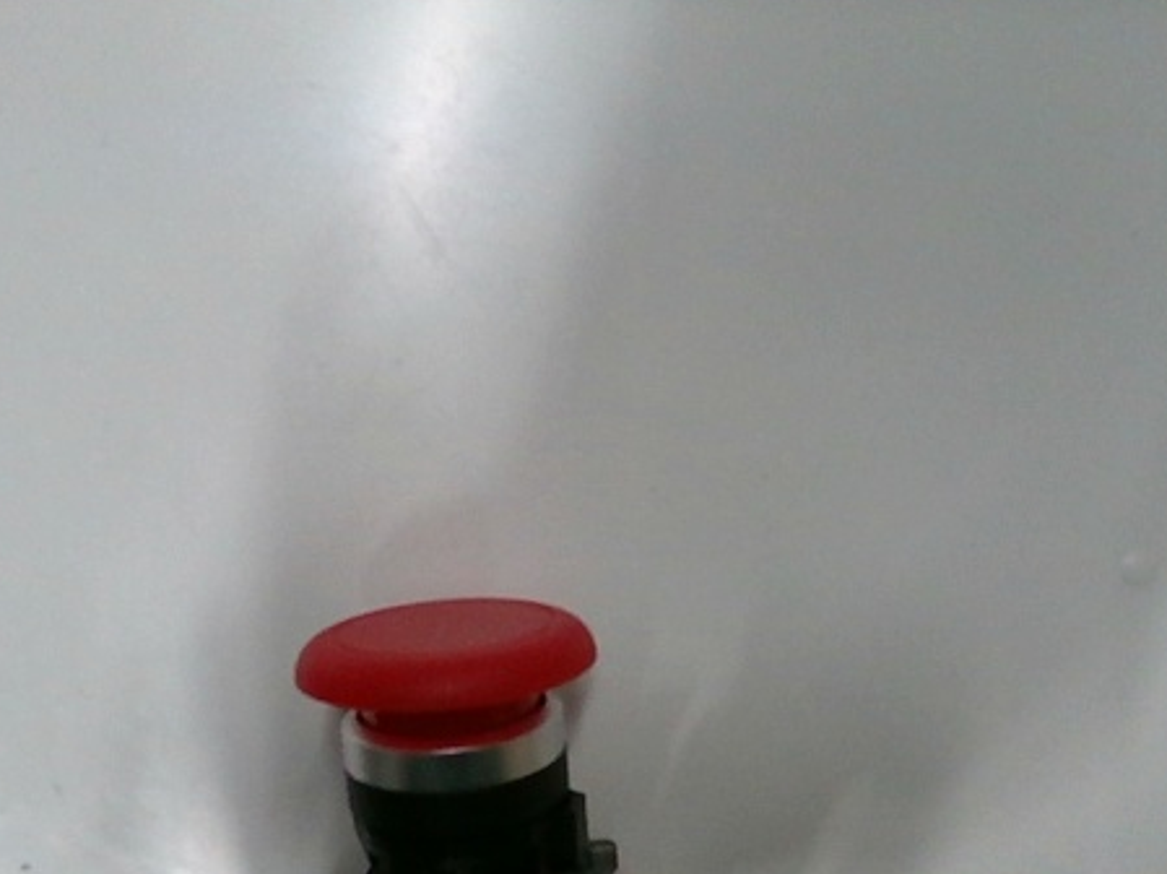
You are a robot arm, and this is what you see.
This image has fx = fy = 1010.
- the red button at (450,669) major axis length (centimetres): 4.2
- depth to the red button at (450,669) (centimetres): 13.8
